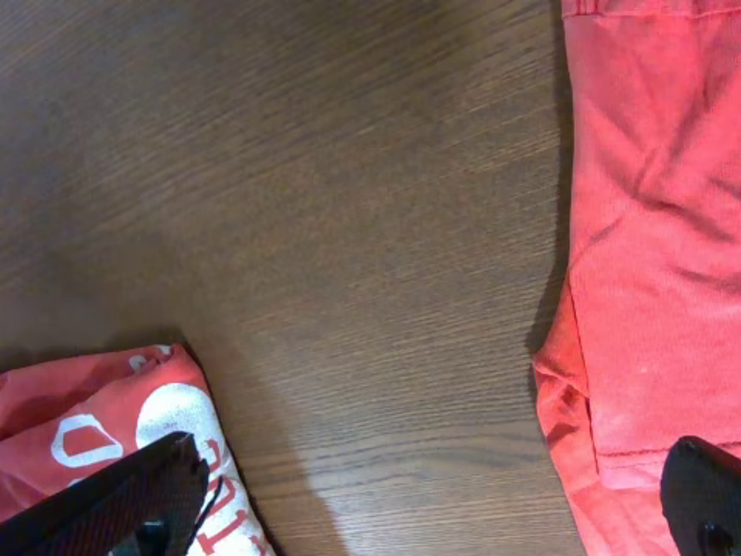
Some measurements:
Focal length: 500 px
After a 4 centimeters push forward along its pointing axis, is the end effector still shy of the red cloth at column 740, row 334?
Yes
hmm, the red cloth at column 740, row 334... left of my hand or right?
right
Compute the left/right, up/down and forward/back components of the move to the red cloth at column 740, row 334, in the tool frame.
11.8 centimeters right / 2.9 centimeters down / 9.4 centimeters forward
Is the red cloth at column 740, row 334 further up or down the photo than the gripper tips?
Up
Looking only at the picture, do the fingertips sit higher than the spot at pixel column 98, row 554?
Yes
